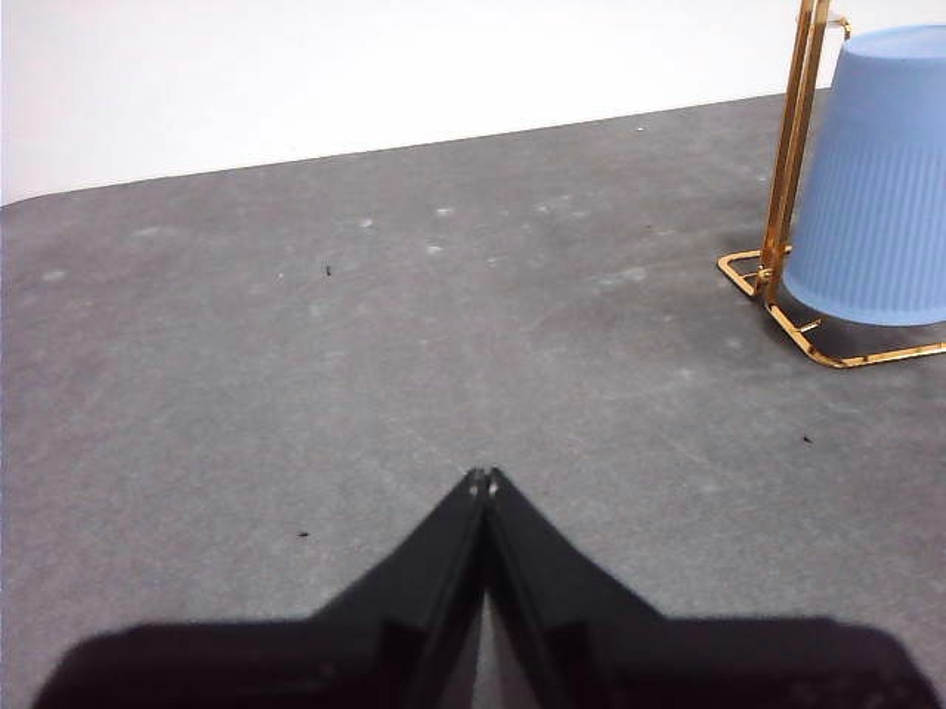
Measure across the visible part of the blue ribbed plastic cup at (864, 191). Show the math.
True size ~ 11.9 cm
Opposite edges: (864, 34), (864, 322)
Size in pixels = 322 - 34 = 288 px
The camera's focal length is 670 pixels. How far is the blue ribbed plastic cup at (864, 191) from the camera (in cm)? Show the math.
Depth = focal length * true size / size in pixels = 670 * 11.9 / 288 = 27.7 cm
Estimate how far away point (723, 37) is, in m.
0.71
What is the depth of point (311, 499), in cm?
28.8
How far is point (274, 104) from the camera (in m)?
0.66
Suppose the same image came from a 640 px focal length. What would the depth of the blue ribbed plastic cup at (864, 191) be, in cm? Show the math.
Depth = focal length * true size / size in pixels = 640 * 11.9 / 288 = 26.4 cm
